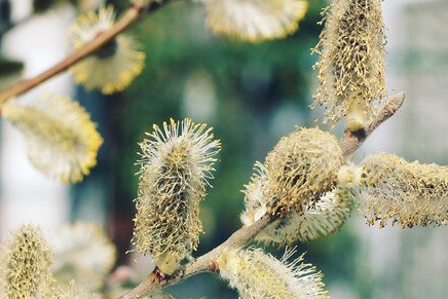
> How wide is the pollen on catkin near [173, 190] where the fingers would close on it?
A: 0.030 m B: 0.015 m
B: 0.015 m
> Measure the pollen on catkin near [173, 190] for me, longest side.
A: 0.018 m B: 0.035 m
B: 0.035 m
